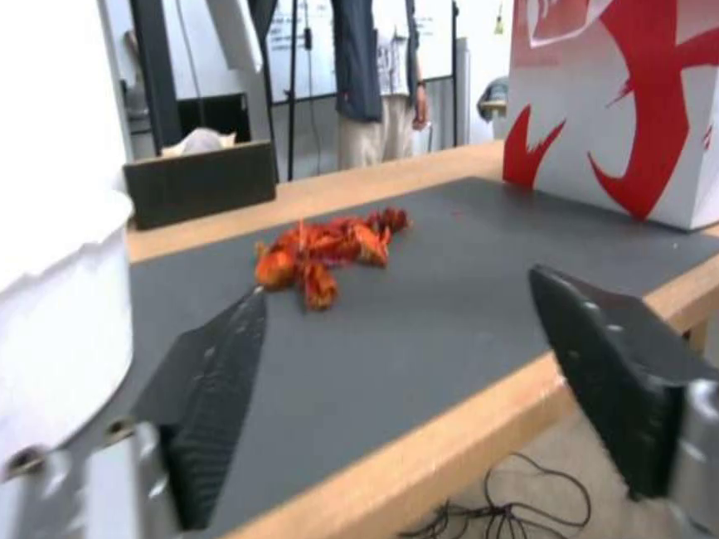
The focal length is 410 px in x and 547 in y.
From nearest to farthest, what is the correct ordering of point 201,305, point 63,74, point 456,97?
point 201,305
point 63,74
point 456,97

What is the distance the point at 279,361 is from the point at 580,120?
46.0 cm

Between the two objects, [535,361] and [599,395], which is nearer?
[599,395]

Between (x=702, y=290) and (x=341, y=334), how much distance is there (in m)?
0.30

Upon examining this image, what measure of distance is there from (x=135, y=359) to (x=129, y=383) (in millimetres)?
32

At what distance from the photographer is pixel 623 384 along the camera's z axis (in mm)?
91

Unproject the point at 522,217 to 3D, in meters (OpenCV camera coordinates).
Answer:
(0.213, -0.051, 0.524)

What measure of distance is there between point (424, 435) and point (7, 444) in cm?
22.7

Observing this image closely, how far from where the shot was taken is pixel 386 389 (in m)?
0.27

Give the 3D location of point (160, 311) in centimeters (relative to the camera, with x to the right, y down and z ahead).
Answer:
(-19.4, 3.1, 39.3)

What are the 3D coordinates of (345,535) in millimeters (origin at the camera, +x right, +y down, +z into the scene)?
(-7, 94, 190)

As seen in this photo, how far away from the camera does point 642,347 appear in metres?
0.09

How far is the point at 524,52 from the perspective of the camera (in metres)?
0.59

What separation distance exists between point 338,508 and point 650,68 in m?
0.49

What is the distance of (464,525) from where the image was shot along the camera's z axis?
1.13m

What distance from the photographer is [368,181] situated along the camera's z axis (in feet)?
2.60

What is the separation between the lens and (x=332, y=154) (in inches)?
118.25

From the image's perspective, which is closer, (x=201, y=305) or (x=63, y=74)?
(x=201, y=305)

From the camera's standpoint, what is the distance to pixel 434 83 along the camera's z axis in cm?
353.8

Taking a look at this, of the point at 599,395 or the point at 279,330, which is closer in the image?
the point at 599,395

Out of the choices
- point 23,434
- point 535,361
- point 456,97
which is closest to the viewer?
point 23,434

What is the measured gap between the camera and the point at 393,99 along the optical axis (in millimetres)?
1703

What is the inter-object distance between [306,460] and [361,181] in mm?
614
